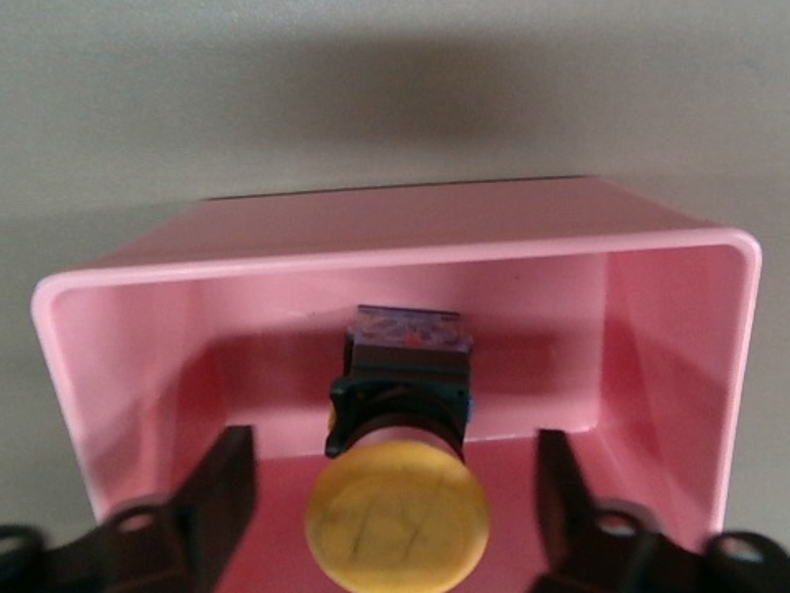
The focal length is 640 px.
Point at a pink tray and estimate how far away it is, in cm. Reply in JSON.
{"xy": [604, 303], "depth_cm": 20.8}
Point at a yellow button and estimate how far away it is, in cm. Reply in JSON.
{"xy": [395, 511], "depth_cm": 12.9}
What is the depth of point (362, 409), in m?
0.16
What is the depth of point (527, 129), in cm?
18.8
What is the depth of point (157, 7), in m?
0.17
